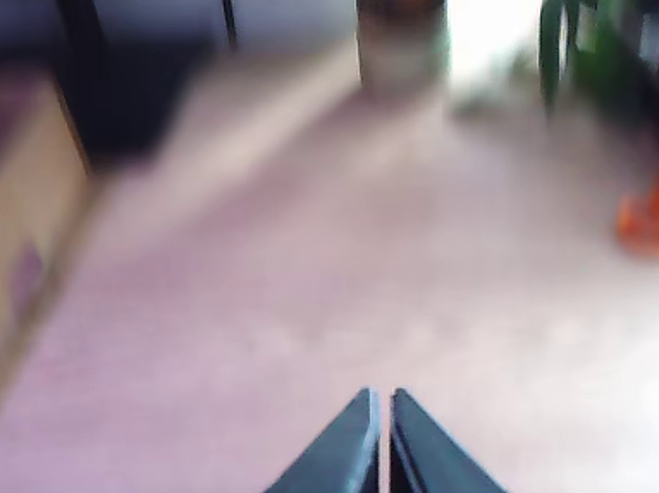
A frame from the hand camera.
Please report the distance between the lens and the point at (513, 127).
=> 20.4 in
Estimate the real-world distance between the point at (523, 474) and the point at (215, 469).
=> 5.0 in
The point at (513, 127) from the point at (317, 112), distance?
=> 5.5 in
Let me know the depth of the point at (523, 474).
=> 12.3 in
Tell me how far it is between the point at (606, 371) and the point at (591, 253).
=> 3.3 in
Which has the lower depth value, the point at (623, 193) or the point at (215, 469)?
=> The point at (215, 469)
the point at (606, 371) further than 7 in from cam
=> Yes
